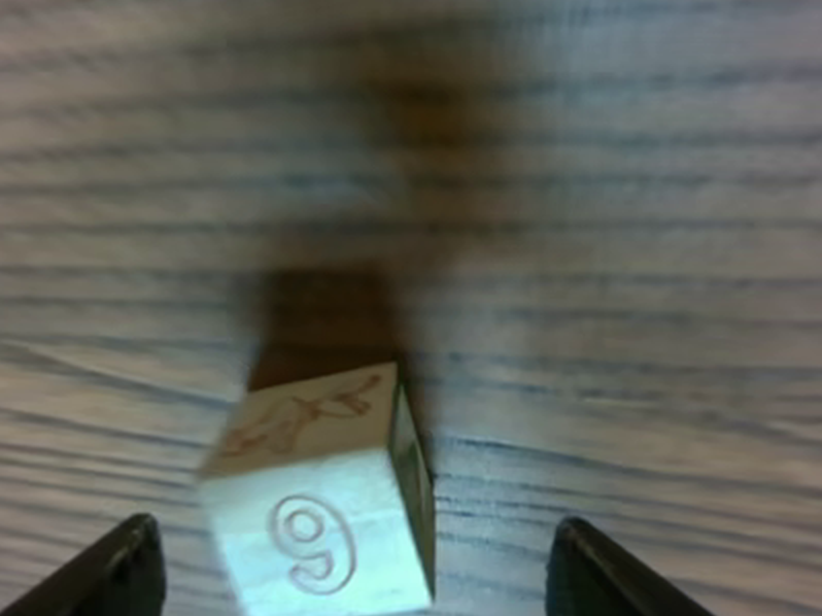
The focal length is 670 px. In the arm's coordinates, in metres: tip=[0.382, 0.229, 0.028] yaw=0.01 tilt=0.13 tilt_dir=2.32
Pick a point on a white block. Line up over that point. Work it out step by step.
White block: pixel (314, 485)
Going straight down, the gripper lands at: (353, 533)
Offset right in the picture: about -0.006 m
Offset up in the picture: about 0.008 m
Picture right, in the arm's axes = (cos(yaw), sin(yaw)) = (cos(0.01), sin(0.01)) = (1.000, 0.010)
Picture up, in the arm's axes = (-sin(yaw), cos(yaw)) = (-0.010, 1.000)
Move = offset right * picture right + offset up * picture up = -0.006 * (1.000, 0.010) + 0.008 * (-0.010, 1.000) = (-0.006, 0.008) m
Target = tip + move = (0.382, 0.229) + (-0.006, 0.008) = (0.376, 0.237) m
Distance to move = sqrt((-0.006)^2 + 0.008^2) = 0.010 m
Lined up before the move (within 0.02 m)? 0.010 < 0.02, so yes
